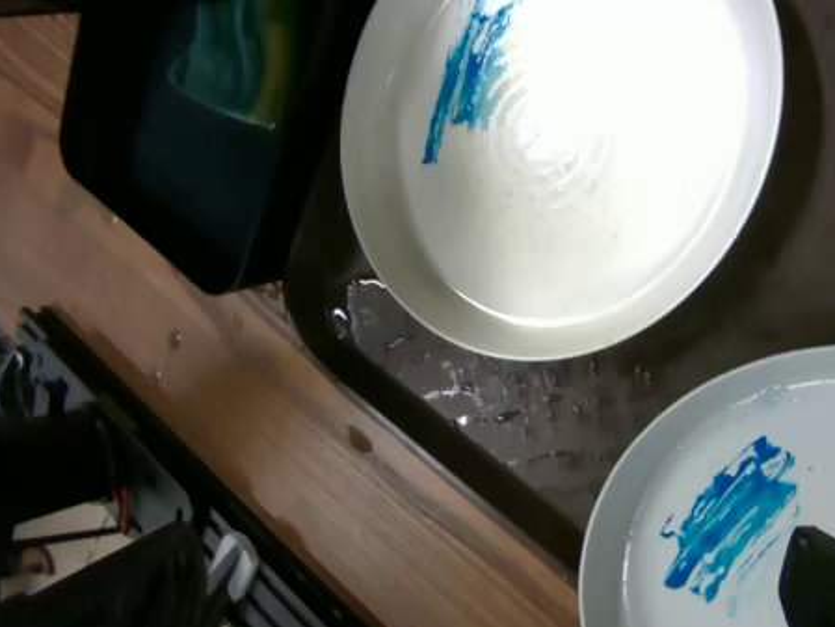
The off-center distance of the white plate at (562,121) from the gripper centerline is 1 inch right.
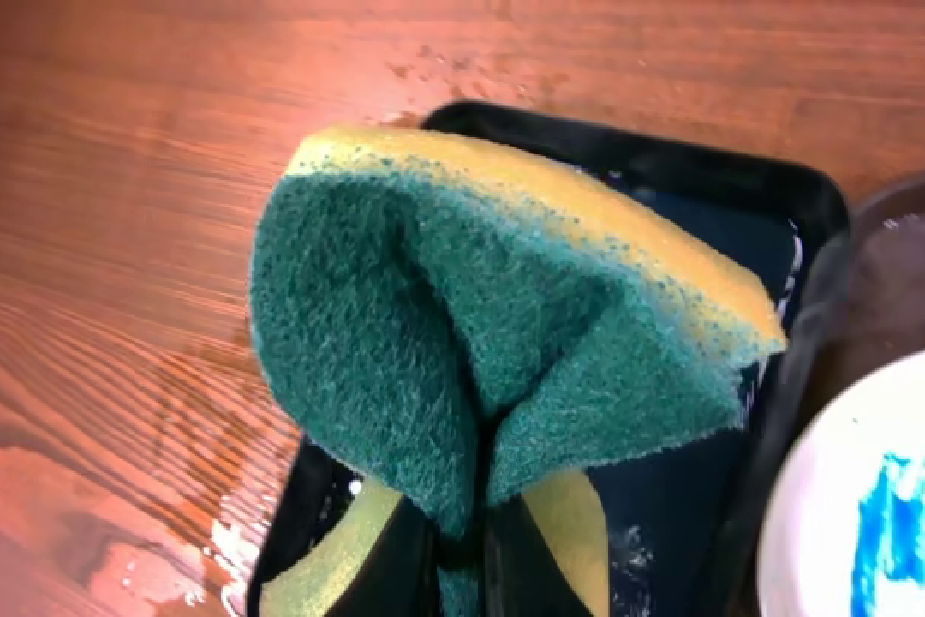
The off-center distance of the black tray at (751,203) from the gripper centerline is 5 inches right.
